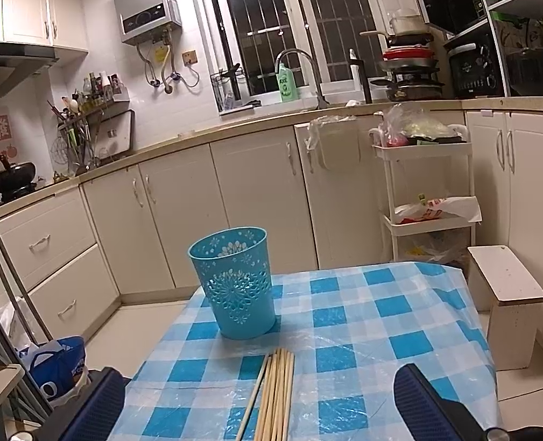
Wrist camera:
depth reading for the spot at pixel (359, 56)	181 cm
distance from camera to the spot at pixel (149, 94)	193 cm
the spot at pixel (212, 84) depth from viewpoint	189 cm
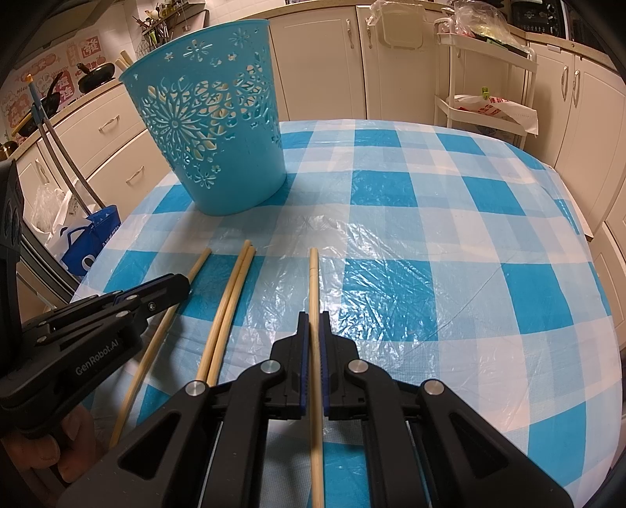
depth reading for the spot at pixel (235, 117)	14 cm
distance from camera to the spot at pixel (322, 210)	19 cm
the spot at pixel (414, 381) depth from viewpoint	10 cm
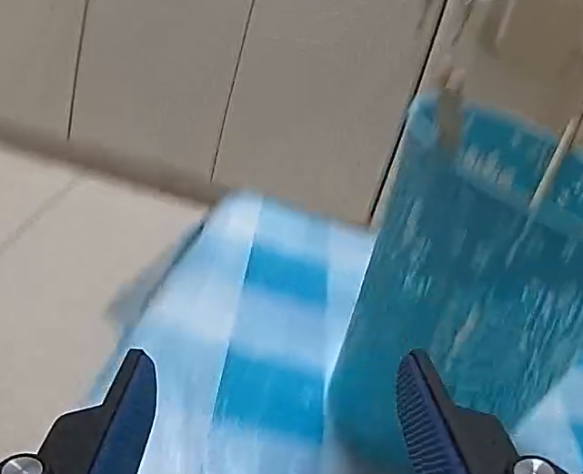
depth reading for the spot at pixel (337, 227)	46 cm
distance from camera to the spot at pixel (120, 254)	109 cm
the spot at pixel (460, 249) depth from viewpoint	20 cm
